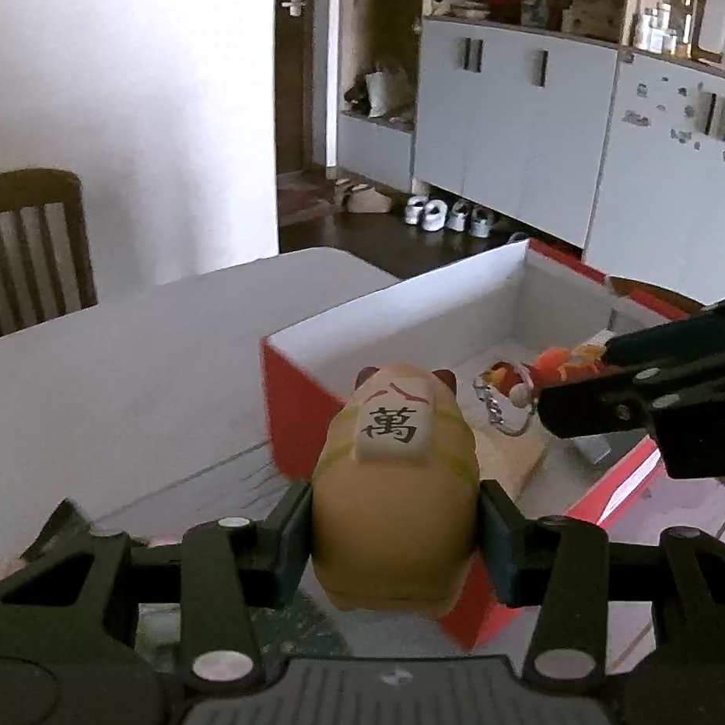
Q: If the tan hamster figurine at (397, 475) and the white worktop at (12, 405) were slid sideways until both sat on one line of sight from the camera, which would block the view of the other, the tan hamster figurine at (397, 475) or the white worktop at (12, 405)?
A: the tan hamster figurine
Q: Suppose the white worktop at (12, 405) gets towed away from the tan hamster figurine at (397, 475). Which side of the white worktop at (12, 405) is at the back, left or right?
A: right
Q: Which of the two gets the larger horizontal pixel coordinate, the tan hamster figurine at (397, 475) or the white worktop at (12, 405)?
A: the tan hamster figurine
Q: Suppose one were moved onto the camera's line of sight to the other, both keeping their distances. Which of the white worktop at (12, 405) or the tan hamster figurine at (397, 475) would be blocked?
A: the white worktop
